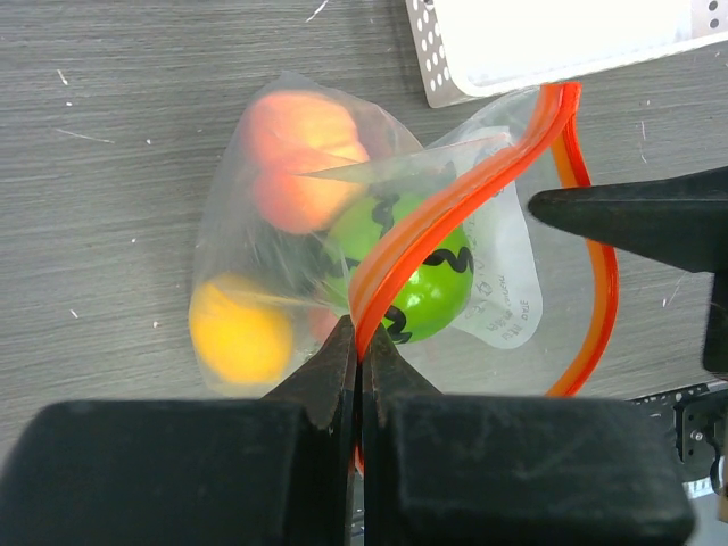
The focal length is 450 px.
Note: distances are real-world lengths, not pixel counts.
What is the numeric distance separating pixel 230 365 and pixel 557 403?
0.31 m

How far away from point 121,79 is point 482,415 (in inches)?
14.31

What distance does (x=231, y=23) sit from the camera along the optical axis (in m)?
0.32

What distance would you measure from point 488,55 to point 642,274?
10.11 inches

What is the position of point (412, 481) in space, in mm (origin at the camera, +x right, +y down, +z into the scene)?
(4, 15, 33)

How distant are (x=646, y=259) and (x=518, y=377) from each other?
0.565 feet

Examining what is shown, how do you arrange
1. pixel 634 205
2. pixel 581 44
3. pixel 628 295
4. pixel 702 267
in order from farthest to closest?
pixel 628 295
pixel 581 44
pixel 702 267
pixel 634 205

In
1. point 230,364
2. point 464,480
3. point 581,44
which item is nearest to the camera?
point 464,480

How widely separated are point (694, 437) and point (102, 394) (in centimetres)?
56.8

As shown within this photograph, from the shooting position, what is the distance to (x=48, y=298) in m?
0.32

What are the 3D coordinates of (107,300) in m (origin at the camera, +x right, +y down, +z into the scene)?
(-0.191, 0.019, 0.329)

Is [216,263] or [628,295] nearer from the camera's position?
[216,263]

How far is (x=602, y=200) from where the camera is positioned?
0.14m

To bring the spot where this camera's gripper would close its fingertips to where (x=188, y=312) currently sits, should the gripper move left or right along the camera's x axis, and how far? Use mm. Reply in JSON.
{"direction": "left", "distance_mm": 133}

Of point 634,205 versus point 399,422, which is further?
point 634,205

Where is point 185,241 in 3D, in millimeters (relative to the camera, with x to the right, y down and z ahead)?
(-135, -25, 336)

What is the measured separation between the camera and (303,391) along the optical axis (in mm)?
85

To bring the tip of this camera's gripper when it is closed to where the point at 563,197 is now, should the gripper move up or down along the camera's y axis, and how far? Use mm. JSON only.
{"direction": "up", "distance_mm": 42}

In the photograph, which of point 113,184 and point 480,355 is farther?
point 480,355

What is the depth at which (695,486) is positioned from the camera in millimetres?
484

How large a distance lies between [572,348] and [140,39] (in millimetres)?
445

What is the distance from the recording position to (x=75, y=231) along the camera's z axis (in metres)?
0.32

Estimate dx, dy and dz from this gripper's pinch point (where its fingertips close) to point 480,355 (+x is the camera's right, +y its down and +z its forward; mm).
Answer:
(108, 56, 256)

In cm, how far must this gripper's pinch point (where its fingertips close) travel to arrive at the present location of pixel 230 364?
19.9

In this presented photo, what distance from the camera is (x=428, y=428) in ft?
0.11

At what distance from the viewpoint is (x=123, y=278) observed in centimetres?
33.0

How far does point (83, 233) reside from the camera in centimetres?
32.0
